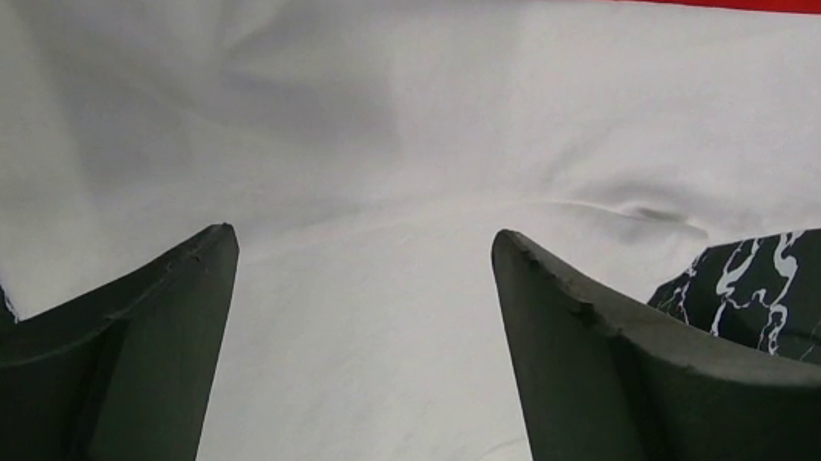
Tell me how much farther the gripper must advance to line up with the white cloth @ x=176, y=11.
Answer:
44 mm
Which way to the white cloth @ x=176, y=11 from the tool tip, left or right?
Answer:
Left
